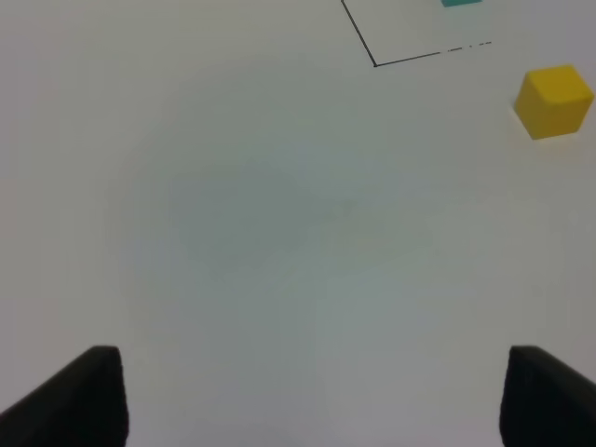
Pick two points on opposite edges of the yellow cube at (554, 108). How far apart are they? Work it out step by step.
Physical size ≈ 5.5 cm
Edge pixels: (548, 68), (559, 135)
Size in the image = √((559 − 548)² + (135 − 68)²) = 68 px
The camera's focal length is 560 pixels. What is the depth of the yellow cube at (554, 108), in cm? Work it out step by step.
Depth = focal length × physical size ÷ size in the image = 560 × 5.5 ÷ 68 = 45.3 cm
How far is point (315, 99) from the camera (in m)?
0.499
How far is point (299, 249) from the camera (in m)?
0.393
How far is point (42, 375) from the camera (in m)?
0.333
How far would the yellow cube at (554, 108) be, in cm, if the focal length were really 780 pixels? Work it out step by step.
Depth = focal length × physical size ÷ size in the image = 780 × 5.5 ÷ 68 = 63.1 cm
